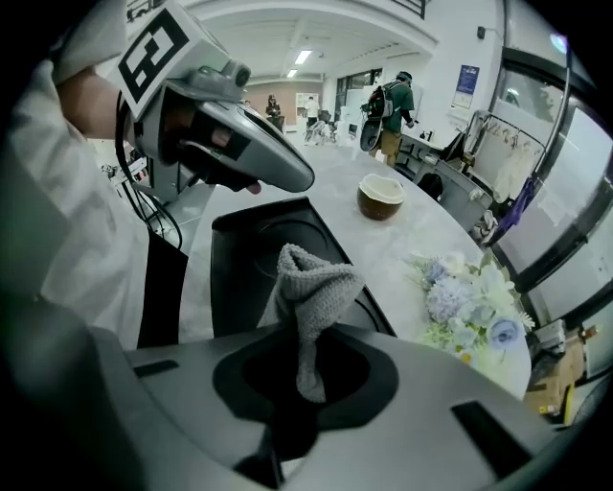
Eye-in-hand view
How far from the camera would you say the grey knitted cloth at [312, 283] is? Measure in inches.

3.6

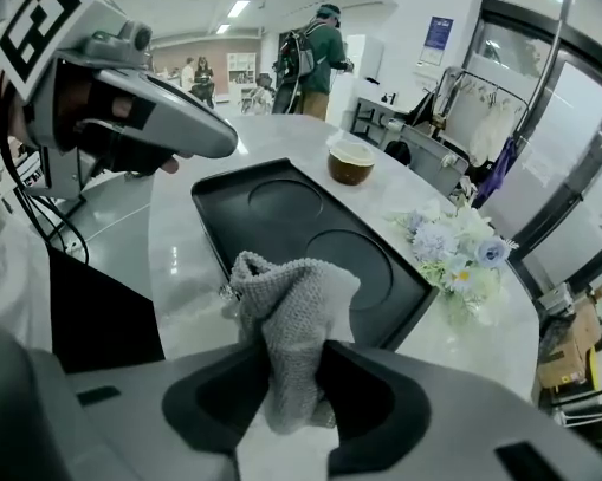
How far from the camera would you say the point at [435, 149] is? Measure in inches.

59.7

